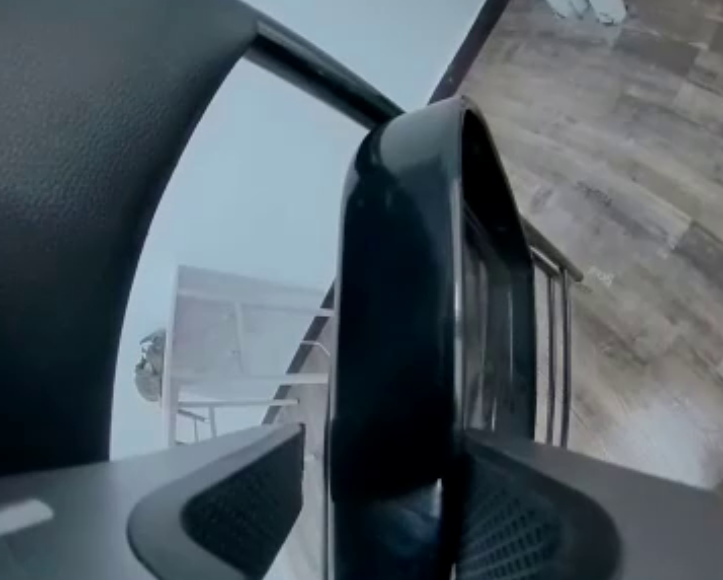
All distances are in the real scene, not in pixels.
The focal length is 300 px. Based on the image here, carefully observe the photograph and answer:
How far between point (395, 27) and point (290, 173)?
60.7cm

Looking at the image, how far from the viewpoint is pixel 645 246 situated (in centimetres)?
51.4

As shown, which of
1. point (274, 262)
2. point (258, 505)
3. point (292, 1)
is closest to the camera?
point (258, 505)

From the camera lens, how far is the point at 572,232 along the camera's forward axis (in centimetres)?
65.7

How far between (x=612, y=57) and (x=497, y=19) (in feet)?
1.675

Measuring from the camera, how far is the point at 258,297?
1.327 meters

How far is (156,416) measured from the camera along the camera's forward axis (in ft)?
5.303

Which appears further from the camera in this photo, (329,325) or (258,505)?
(329,325)

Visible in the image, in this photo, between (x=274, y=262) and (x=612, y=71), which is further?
(x=274, y=262)

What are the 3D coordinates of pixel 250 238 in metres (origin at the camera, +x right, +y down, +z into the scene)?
(-0.428, -0.196, 1.135)

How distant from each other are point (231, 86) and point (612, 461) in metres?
1.394

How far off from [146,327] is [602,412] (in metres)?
1.629

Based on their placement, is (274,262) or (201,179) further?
(274,262)

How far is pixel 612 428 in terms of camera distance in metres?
0.531

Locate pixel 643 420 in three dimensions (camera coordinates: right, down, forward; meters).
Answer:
(0.590, 0.283, 0.481)

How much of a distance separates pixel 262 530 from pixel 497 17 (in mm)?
1410

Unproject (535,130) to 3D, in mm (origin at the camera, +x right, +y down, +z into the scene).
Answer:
(501, -458, 747)

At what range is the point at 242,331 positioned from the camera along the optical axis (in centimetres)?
103.1

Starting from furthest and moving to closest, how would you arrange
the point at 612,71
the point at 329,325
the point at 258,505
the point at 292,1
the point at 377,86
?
the point at 329,325 > the point at 377,86 > the point at 292,1 > the point at 612,71 > the point at 258,505

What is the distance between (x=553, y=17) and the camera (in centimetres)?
66.7

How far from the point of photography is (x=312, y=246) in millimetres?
1262

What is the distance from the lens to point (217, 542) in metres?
0.067

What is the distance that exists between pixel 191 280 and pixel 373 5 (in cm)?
116.8
